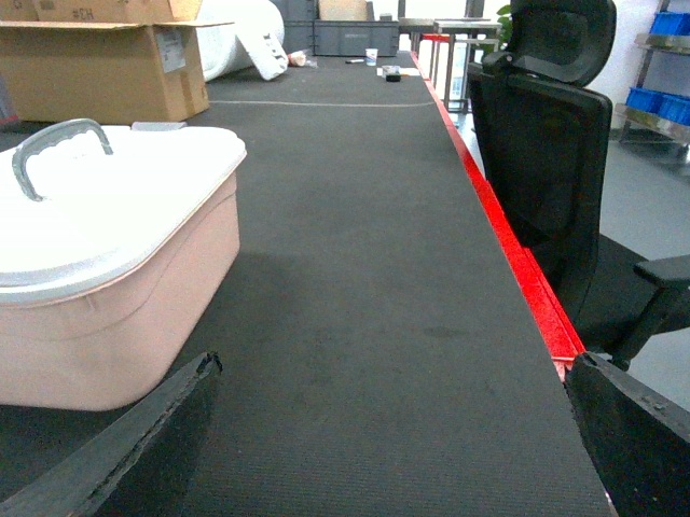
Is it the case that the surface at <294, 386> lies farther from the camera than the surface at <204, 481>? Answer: Yes
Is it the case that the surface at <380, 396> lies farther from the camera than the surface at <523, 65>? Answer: No
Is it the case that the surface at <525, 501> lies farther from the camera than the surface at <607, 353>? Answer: No
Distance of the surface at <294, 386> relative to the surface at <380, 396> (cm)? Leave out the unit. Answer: 7.5
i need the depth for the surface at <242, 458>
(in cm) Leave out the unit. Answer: 32.1
